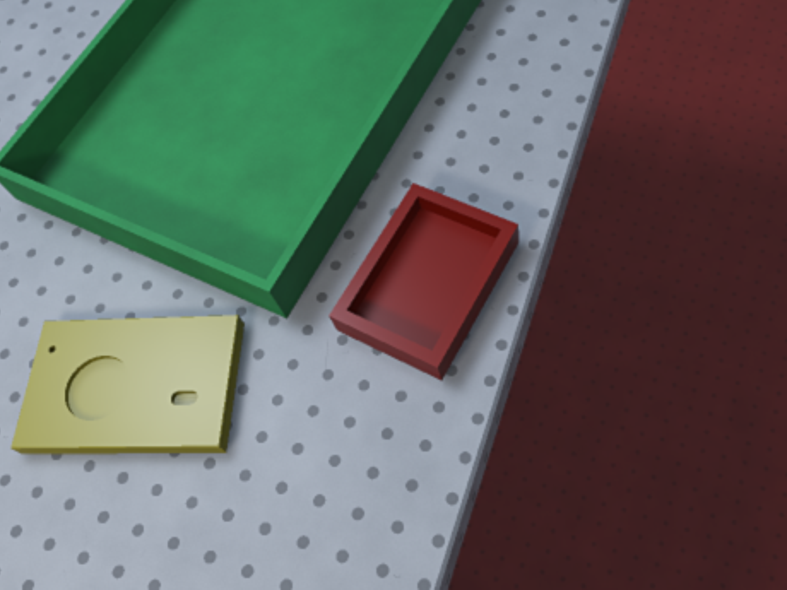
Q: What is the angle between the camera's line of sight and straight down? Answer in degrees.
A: 28
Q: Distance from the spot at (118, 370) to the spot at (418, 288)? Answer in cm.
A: 16.7
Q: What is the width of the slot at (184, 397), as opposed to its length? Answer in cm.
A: 0.8
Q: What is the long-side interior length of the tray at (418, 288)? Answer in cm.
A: 7.7
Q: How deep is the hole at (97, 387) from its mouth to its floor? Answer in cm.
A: 0.4
